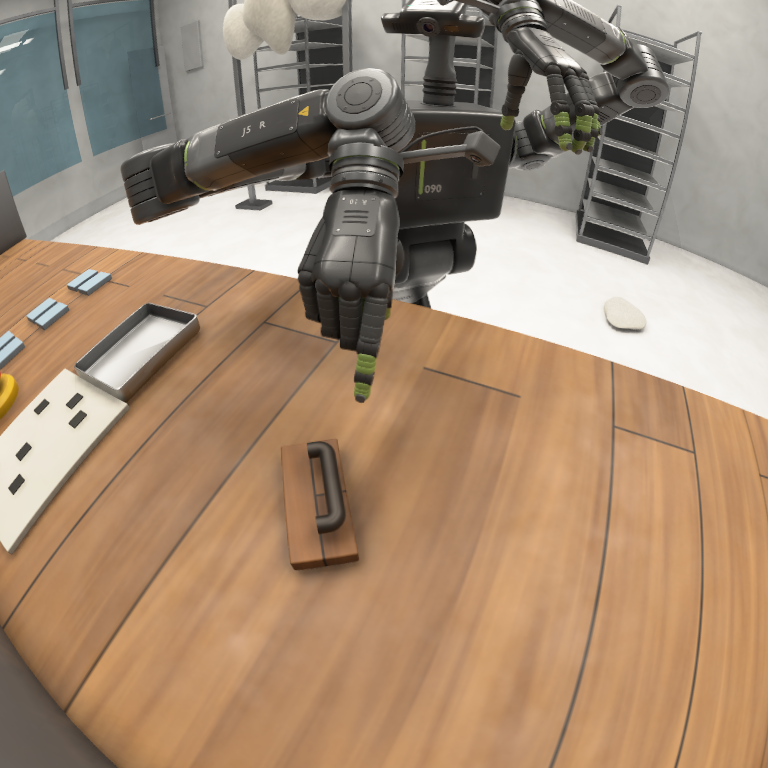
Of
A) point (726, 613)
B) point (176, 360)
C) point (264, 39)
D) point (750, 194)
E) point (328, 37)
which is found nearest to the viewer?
point (726, 613)

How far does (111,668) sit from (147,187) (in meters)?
0.516

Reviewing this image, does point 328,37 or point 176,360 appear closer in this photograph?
point 176,360

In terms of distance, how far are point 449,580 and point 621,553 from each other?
0.590ft

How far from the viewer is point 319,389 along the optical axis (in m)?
0.481

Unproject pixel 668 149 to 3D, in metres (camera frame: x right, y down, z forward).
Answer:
(2.970, -2.448, 2.821)

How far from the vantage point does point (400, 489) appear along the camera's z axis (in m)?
0.382

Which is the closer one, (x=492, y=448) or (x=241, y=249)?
(x=492, y=448)

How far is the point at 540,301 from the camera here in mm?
2388

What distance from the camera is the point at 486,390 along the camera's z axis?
481 millimetres

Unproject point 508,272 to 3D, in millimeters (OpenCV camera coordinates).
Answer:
(896, -802, 2655)

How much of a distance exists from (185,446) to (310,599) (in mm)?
232

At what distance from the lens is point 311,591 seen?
0.306 meters

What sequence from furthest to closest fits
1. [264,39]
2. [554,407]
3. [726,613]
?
[264,39]
[554,407]
[726,613]

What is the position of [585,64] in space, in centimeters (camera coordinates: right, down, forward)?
(202.7, -321.4, 265.3)

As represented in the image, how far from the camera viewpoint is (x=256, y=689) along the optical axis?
0.782 feet

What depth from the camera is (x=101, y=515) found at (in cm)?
34.0

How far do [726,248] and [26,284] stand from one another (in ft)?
18.459

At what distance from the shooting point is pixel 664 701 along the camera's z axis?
20.3 cm

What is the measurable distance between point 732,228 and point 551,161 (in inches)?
89.66

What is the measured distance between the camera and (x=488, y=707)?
0.753 ft

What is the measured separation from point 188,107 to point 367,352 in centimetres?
695.0
